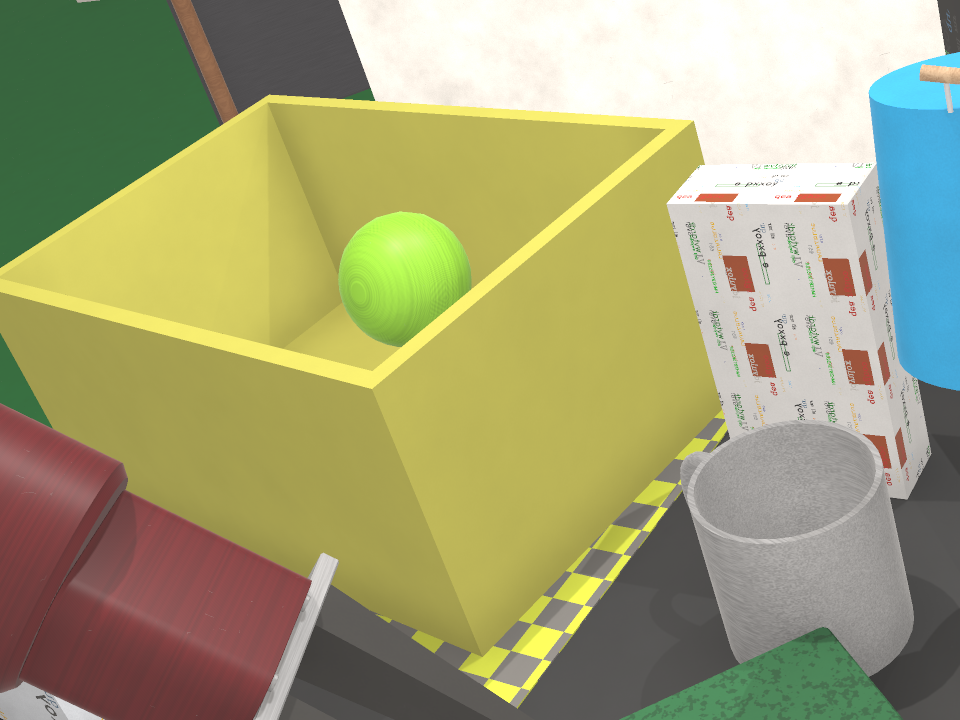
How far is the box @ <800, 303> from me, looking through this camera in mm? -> 731 mm
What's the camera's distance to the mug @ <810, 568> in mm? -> 643 mm
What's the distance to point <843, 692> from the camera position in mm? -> 623 mm
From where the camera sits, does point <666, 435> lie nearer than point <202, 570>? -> No
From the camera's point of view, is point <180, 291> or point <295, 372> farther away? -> Point <180, 291>
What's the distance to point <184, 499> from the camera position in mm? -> 916 mm
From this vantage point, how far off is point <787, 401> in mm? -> 773 mm
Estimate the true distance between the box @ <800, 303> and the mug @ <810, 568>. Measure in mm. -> 147 mm
